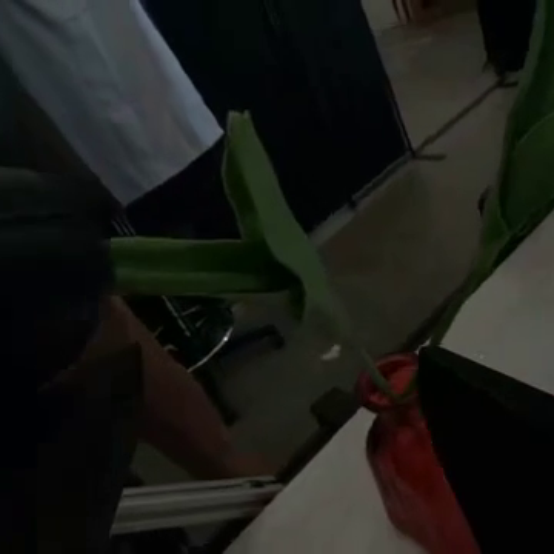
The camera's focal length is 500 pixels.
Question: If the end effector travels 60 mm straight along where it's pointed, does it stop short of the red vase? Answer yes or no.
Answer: Yes.

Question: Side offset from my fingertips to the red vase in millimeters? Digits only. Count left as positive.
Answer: -81

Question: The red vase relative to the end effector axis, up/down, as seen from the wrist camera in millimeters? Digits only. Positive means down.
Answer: 138

